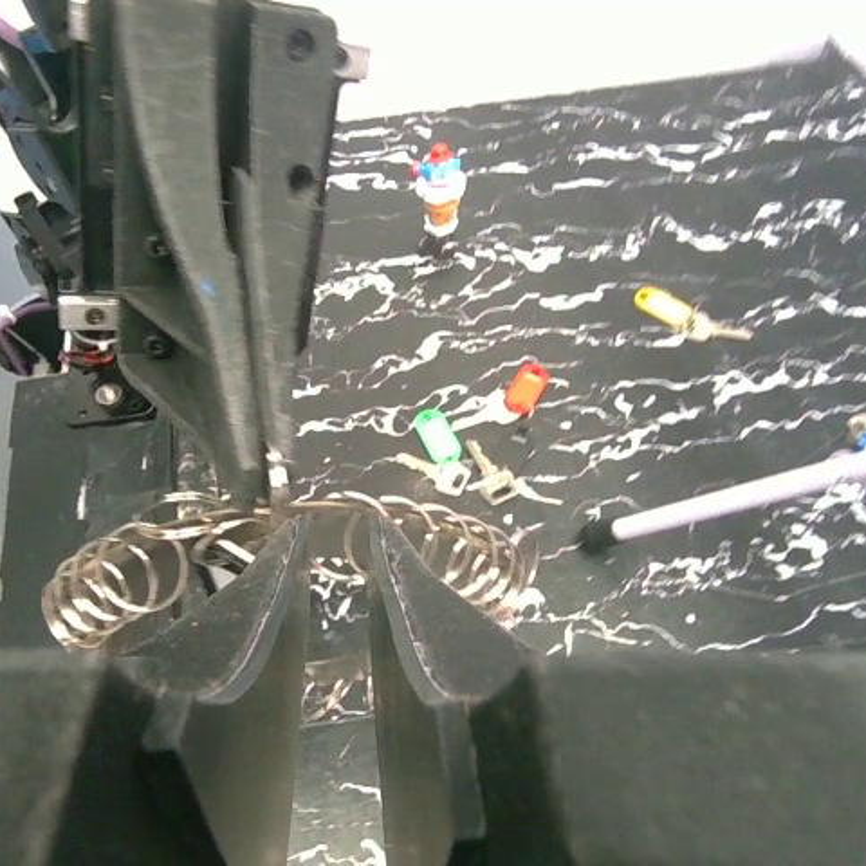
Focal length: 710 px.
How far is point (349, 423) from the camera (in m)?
0.53
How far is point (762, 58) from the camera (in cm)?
76.3
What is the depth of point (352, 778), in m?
0.40
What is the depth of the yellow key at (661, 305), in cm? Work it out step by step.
Real span ≈ 4.8 cm
Edge pixels: (637, 291), (690, 322)
Span in the image = sqrt((690 - 637)^2 + (322 - 291)^2) = 61 px
Distance = focal length * real span / span in the image = 710 * 4.8 / 61 = 55.9 cm
